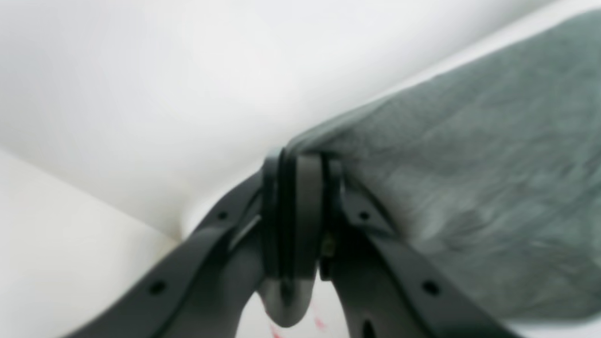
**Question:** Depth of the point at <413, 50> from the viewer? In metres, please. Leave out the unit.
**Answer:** 0.599

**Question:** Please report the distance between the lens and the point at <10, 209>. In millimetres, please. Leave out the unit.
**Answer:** 538

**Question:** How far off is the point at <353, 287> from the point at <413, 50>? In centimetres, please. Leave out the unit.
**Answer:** 60.4

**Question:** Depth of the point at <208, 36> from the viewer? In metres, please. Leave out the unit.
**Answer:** 0.496

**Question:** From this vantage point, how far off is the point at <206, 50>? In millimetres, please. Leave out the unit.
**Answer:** 510

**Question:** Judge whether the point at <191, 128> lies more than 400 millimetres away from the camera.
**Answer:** yes

